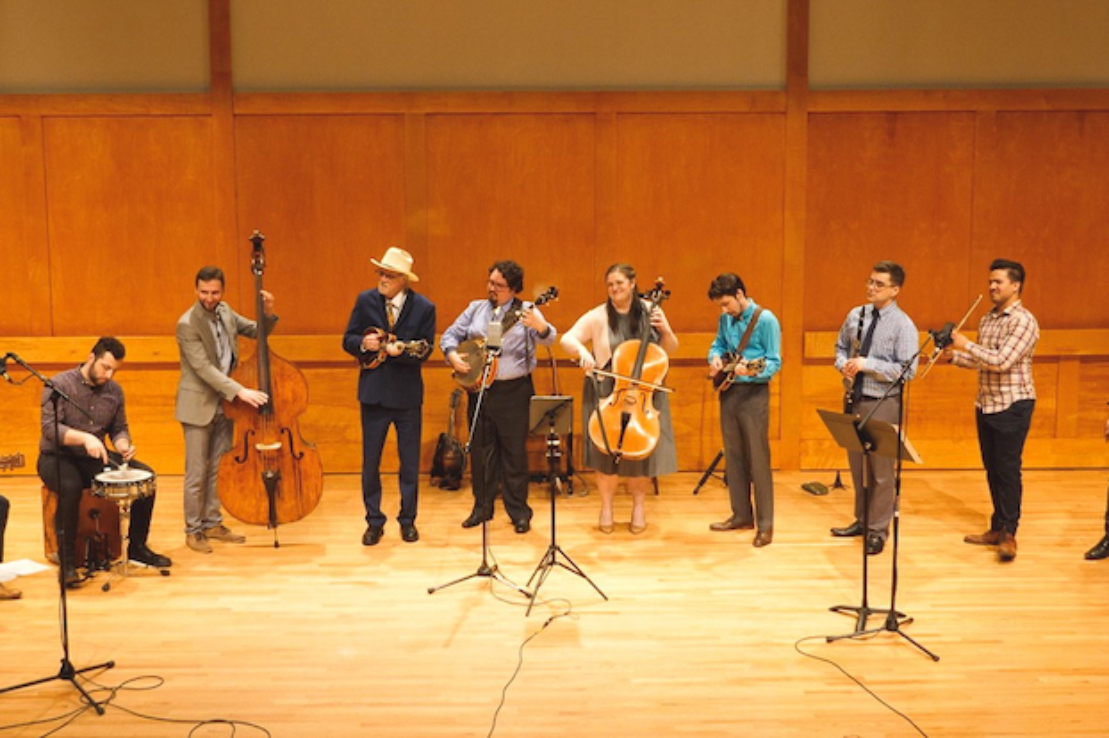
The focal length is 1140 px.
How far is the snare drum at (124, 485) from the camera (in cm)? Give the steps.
Opposite edges: (91, 485), (156, 485)
Actual span: about 32.0 cm
Apparent span = 156 - 91 = 65 px
Depth = focal length * actual span / apparent span = 1140 * 32.0 / 65 = 561.2 cm
